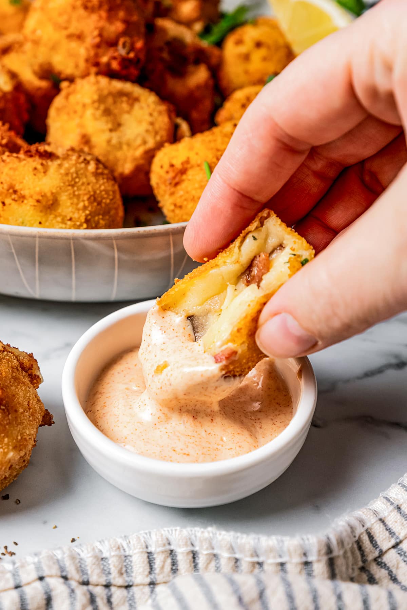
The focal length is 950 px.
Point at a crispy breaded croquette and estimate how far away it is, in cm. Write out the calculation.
Location: (238, 290)
Edge pixels: (204, 347), (283, 223)
Size in pixels = sqrt((283 - 204)^2 + (347 - 223)^2) = 147 px
True size ≈ 4.3 cm
Depth = focal length * true size / size in pixels = 950 * 4.3 / 147 = 27.8 cm
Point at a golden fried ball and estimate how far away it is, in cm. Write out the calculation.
Location: (113, 126)
Edge pixels: (57, 96), (155, 152)
Size in pixels = sqrt((155 - 57)^2 + (152 - 96)^2) = 113 px
True size ≈ 4.6 cm
Depth = focal length * true size / size in pixels = 950 * 4.6 / 113 = 38.7 cm
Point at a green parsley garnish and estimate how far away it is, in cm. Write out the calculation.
Location: (224, 25)
Edge pixels: (201, 39), (248, 8)
Size in pixels = sqrt((248 - 201)^2 + (39 - 8)^2) = 56 px
True size ≈ 2.8 cm
Depth = focal length * true size / size in pixels = 950 * 2.8 / 56 = 47.5 cm
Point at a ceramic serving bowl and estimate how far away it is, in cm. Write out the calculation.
Location: (170, 472)
Edge pixels: (62, 385), (284, 469)
Size in pixels = sqrt((284 - 62)^2 + (469 - 385)^2) = 237 px
True size ≈ 6.6 cm
Depth = focal length * true size / size in pixels = 950 * 6.6 / 237 = 26.5 cm
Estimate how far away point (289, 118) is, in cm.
26.8
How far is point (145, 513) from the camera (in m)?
0.280
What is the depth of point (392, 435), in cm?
30.7
